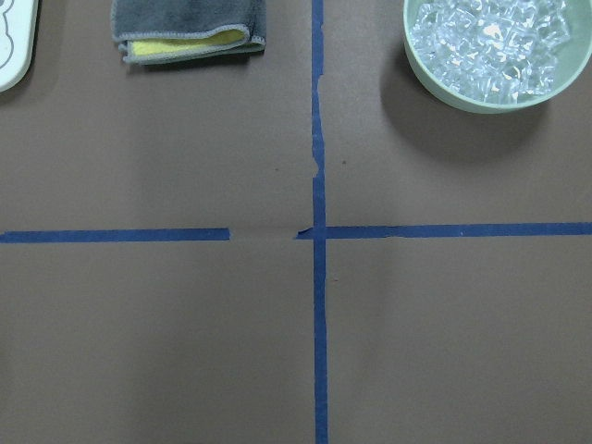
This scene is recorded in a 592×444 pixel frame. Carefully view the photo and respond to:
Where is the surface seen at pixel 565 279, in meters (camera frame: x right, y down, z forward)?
(0.208, 0.046, 0.331)

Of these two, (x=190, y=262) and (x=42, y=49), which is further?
(x=42, y=49)

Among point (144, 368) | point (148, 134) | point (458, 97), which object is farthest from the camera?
point (148, 134)

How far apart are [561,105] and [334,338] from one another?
10.39 inches

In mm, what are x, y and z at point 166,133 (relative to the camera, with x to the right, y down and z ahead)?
(-109, -72, 354)

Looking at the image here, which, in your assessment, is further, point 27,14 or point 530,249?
point 27,14

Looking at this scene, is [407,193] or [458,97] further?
[407,193]

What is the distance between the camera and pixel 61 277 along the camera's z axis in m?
0.343

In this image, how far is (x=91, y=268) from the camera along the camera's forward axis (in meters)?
0.343

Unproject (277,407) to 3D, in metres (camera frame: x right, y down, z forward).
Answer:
(-0.015, 0.143, 0.327)

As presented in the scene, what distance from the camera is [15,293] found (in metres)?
0.342

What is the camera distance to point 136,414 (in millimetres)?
329

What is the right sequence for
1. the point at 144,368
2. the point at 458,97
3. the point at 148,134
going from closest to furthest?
1. the point at 458,97
2. the point at 144,368
3. the point at 148,134

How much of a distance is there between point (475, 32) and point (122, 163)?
297mm

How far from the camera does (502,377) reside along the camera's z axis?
324 mm

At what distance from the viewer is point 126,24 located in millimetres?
351

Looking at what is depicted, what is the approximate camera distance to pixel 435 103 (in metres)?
0.351

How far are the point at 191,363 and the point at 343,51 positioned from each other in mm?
282

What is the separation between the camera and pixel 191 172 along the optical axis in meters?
0.350

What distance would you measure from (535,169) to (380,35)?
167 mm

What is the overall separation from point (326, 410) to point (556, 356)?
0.180 m

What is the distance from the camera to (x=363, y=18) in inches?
14.22

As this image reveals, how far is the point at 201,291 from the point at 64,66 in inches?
8.90
